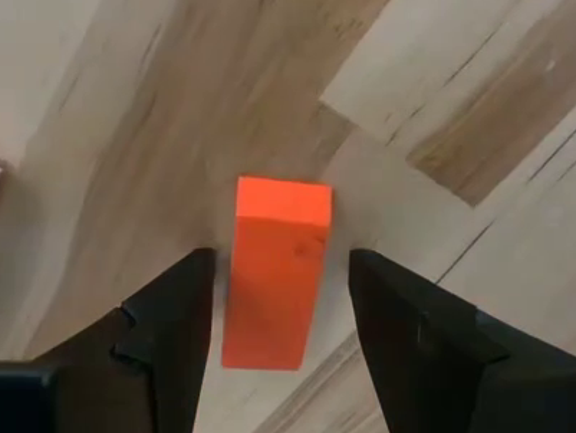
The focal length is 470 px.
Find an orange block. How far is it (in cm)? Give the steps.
Location: (276, 274)
Edges: (230, 271), (320, 280)
Size in pixels = √((320 − 230)² + (280 − 271)²) = 90 px
Real size ≈ 2.0 cm
Depth = focal length × real size ÷ size in pixels = 470 × 2.0 ÷ 90 = 10.4 cm
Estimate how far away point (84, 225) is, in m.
0.104
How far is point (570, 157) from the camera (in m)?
0.098
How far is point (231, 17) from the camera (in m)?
0.086
